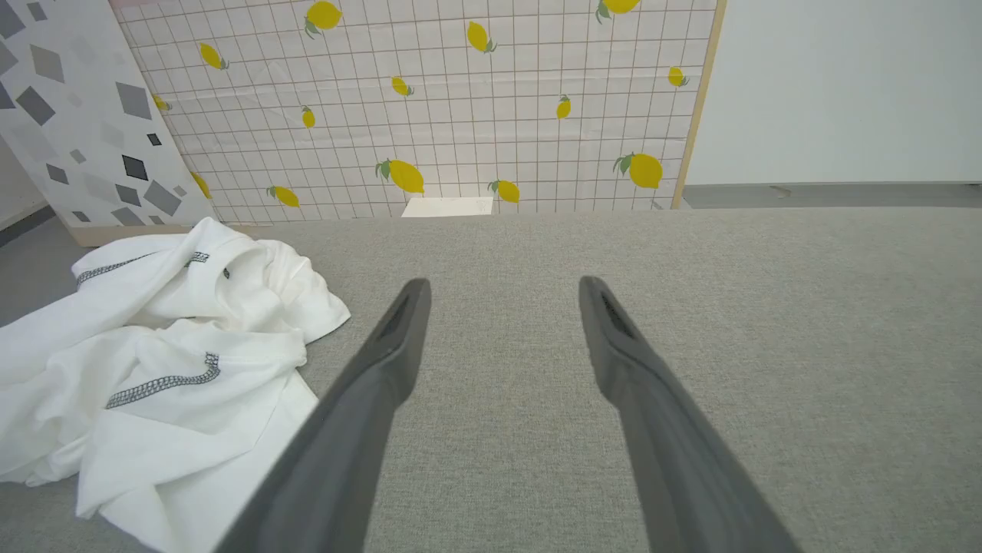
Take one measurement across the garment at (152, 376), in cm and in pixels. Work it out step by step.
Real span ≈ 18.9 cm
Endpoints: (94, 512), (219, 223)
Span in the image = sqrt((219 - 94)^2 + (512 - 223)^2) = 315 px
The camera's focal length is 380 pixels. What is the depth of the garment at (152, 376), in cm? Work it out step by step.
Depth = focal length * real span / span in the image = 380 * 18.9 / 315 = 22.8 cm
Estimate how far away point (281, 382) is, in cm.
25.3
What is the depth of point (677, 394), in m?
0.069
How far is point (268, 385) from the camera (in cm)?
24.7
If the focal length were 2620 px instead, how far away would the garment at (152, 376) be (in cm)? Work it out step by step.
Depth = focal length * real span / span in the image = 2620 * 18.9 / 315 = 157.2 cm
